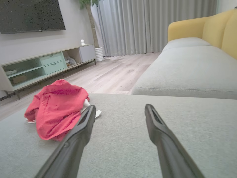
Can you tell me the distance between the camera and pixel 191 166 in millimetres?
53

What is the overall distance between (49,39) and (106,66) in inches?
47.75

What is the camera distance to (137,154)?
0.197 meters

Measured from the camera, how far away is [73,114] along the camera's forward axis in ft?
1.025

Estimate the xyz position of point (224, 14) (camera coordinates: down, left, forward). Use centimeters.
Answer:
(-77.0, -109.2, 125.2)

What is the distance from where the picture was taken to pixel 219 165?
15.9 centimetres

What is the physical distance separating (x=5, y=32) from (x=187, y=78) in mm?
2295

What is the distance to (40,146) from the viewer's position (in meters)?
0.256

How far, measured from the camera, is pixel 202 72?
0.557 metres

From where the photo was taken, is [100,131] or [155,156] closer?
[155,156]

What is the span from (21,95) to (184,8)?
12.270 ft

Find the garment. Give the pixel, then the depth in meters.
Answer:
[57, 108], 0.310 meters

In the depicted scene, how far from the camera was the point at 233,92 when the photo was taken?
1.418 feet

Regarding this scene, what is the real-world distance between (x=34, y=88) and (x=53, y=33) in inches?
46.18

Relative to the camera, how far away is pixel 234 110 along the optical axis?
266 millimetres

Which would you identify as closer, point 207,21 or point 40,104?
point 40,104

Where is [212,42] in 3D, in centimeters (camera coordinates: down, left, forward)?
(-54.4, -111.5, 144.8)

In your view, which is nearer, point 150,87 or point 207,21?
point 150,87
